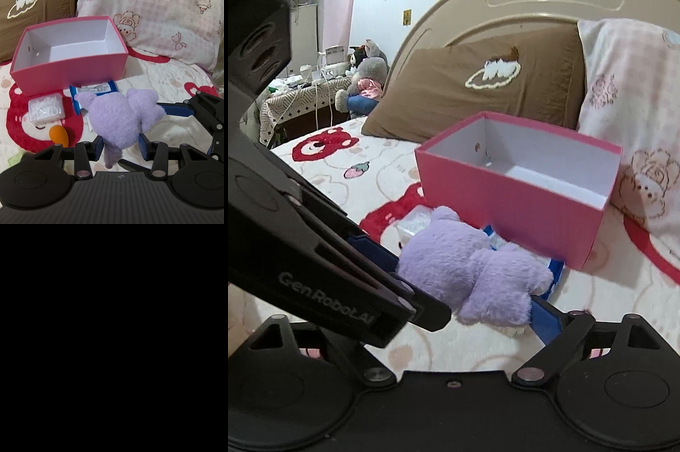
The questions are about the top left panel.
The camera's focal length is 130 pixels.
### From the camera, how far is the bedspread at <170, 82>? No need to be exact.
39cm

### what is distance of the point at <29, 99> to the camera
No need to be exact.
31cm

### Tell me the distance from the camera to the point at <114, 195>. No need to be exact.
5cm

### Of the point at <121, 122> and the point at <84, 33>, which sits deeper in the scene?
the point at <84, 33>

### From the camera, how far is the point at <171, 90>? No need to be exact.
37cm

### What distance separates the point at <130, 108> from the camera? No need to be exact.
14cm

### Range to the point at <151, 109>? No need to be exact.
14cm

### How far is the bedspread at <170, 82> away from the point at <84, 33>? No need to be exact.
34cm

